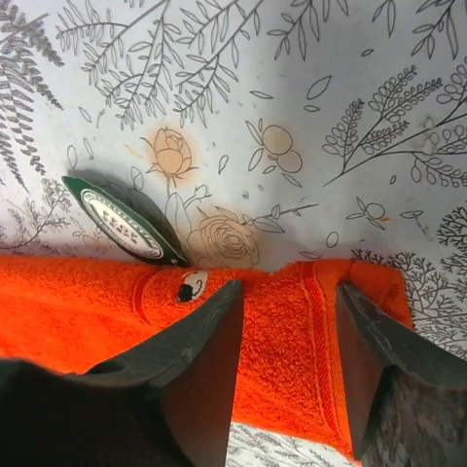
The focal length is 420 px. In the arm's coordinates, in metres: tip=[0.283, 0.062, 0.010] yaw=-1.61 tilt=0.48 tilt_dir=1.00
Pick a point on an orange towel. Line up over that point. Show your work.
Orange towel: at (59, 311)
Spot straight below the gripper: (289, 287)
Gap right in the image ~ -0.144 m
Gap up in the image ~ -0.075 m
Image right, in the arm's axes = (cos(yaw), sin(yaw)) = (cos(-1.61), sin(-1.61)) = (-0.039, -0.999)
Image up, in the arm's axes = (-sin(yaw), cos(yaw)) = (0.999, -0.039)
Move = gap right * image right + gap up * image up = -0.144 * (-0.039, -0.999) + (-0.075) * (0.999, -0.039) = (-0.069, 0.147) m
Goal = tip + move = (0.283, 0.062) + (-0.069, 0.147) = (0.214, 0.209) m
Length of the move = sqrt((-0.069)**2 + 0.147**2) = 0.162 m
Lined up before moving (within 0.02 m)? 0.162 >= 0.02, so no
